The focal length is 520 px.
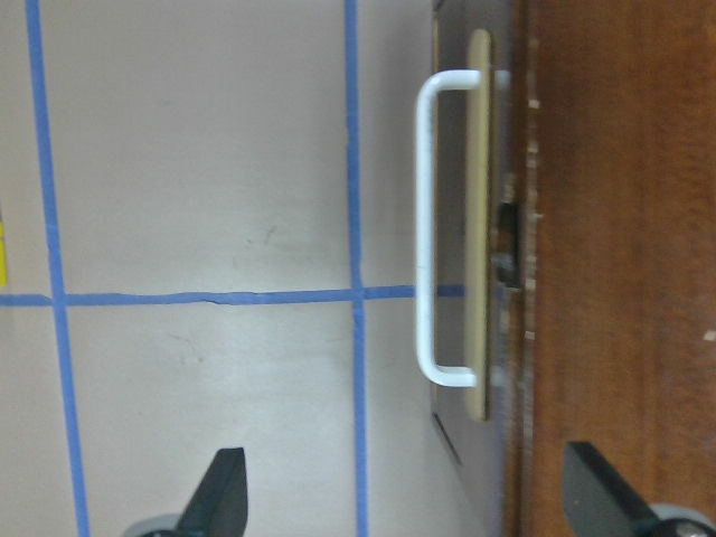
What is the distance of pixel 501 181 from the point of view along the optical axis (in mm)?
241

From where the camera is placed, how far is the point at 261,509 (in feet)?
1.56

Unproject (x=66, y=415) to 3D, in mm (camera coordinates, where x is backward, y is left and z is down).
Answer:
(-446, 257, 127)

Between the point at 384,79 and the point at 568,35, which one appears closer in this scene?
the point at 568,35

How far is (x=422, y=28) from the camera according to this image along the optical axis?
0.41 meters

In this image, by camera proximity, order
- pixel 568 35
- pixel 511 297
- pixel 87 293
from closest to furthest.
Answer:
pixel 568 35 → pixel 511 297 → pixel 87 293

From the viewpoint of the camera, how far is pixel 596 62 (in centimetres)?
21.8

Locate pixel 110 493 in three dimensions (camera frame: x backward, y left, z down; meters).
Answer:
(-0.464, 0.228, 0.202)

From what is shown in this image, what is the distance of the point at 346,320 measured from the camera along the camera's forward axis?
44.9cm

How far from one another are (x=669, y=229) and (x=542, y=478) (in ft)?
0.42

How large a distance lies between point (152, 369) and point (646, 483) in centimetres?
37.0

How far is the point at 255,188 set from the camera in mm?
420

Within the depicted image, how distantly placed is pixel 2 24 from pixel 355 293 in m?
0.33

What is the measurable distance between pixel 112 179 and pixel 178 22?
0.13m

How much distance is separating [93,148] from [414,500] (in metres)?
0.41

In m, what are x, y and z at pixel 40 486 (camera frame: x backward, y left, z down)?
(-0.456, 0.286, 0.192)

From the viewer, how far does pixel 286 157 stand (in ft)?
1.37

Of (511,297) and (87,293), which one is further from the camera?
(87,293)

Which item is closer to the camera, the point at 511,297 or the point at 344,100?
the point at 511,297

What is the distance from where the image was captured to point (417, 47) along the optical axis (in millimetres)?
408

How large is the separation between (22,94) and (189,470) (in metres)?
0.34

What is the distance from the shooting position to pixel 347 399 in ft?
1.52

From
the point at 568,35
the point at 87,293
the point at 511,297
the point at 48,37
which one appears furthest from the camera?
the point at 87,293
